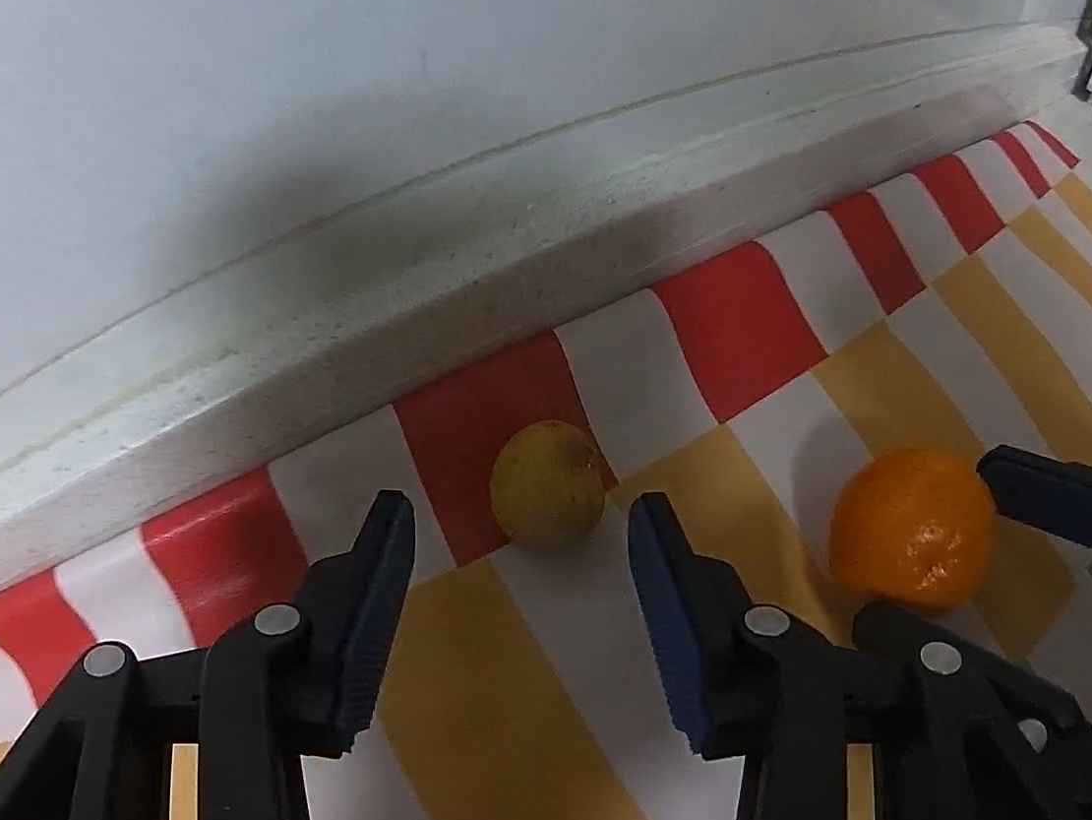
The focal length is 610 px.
d(the striped cloth at (x=524, y=806), the small yellow-green fruit at (x=546, y=486)):
7 cm.
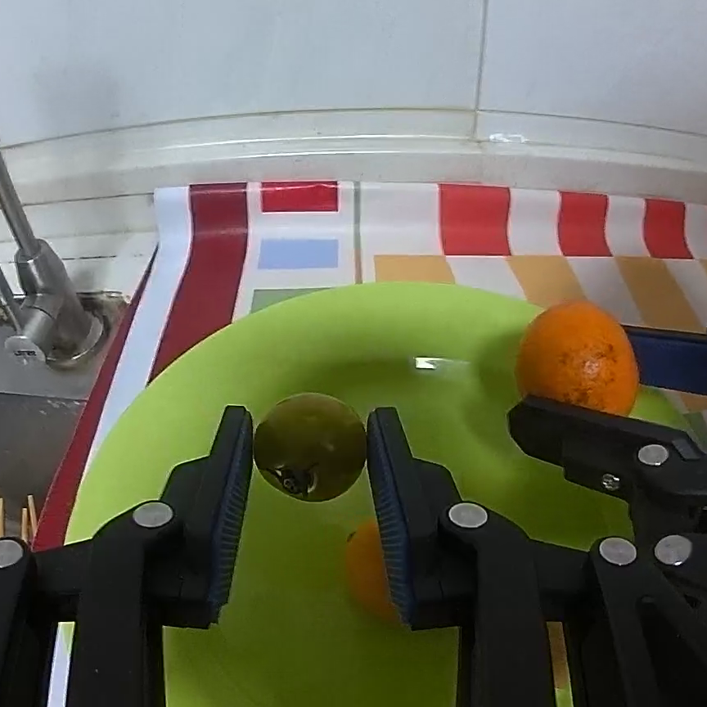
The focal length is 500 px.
d(the tap at (x=67, y=334), the dark green fruit at (x=308, y=445)):
17 cm.
